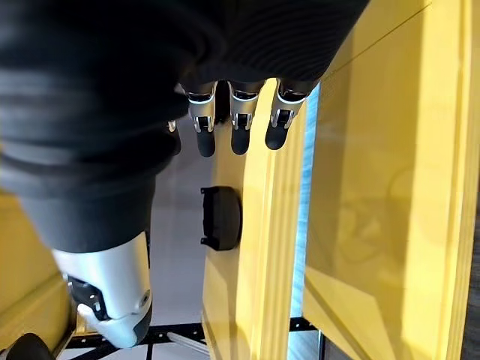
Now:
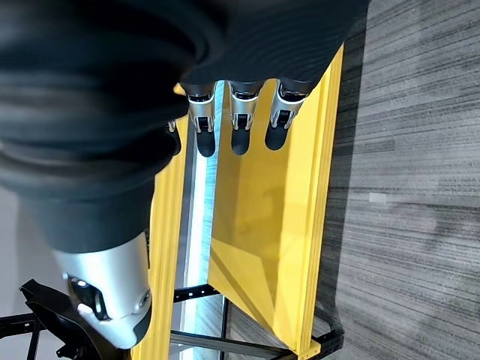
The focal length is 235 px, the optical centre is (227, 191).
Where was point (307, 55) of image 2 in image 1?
on the gripper
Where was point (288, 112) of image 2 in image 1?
on the gripper
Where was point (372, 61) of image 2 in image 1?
out of view
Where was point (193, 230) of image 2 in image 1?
hidden
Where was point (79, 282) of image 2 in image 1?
on the gripper
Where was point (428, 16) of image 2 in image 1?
out of view
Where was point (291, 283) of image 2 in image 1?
[423, 335]
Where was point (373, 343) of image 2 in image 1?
out of view
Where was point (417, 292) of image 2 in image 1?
out of view
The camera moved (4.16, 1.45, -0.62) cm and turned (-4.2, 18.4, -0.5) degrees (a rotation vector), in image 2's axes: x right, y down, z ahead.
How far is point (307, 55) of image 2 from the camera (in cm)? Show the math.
Same point in image 1: it moves with the camera, so can't triangulate
Depth: about 7.6 cm
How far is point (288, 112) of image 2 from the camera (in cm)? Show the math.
Same point in image 1: it moves with the camera, so can't triangulate
Depth: about 14.5 cm
